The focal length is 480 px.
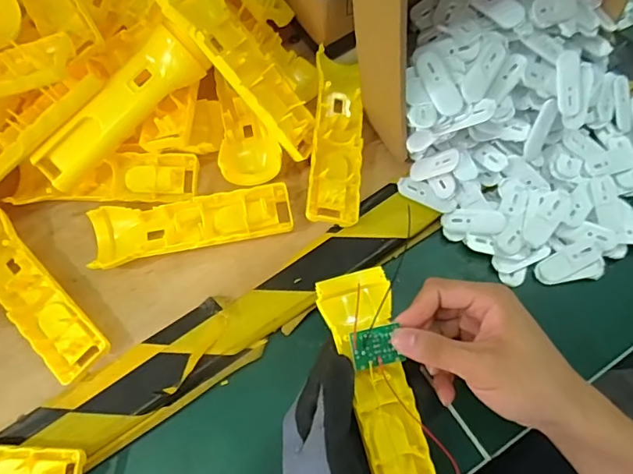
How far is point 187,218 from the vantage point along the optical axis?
0.395 metres

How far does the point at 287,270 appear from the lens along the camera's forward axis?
38.9 centimetres

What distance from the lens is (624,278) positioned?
0.381 m

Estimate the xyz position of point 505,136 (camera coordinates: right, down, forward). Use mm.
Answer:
(150, -81, 384)

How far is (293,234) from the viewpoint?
1.298 ft

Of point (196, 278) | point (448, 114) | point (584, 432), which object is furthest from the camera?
point (196, 278)

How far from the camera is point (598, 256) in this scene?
375 millimetres

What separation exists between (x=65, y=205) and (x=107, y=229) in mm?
56

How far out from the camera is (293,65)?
44.4 cm

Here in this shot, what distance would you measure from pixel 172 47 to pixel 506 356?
1.081 feet

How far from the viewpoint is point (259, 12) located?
0.421 metres

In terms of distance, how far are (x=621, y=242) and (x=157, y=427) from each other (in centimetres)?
38.9

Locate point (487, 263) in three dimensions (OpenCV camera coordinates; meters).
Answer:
(0.138, 0.021, 0.390)

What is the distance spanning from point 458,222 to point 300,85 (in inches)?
7.44

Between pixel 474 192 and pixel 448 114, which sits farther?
pixel 474 192

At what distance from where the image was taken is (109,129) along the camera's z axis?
1.257 feet

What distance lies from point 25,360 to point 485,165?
394 mm

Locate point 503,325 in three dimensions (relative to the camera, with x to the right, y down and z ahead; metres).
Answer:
(0.119, 0.056, 0.307)

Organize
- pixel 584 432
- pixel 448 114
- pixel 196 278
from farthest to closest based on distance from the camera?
pixel 196 278
pixel 448 114
pixel 584 432

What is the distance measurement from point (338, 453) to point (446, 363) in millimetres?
87

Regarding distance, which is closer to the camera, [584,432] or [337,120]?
[584,432]

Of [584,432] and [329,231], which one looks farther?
[329,231]

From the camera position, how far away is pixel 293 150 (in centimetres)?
40.0
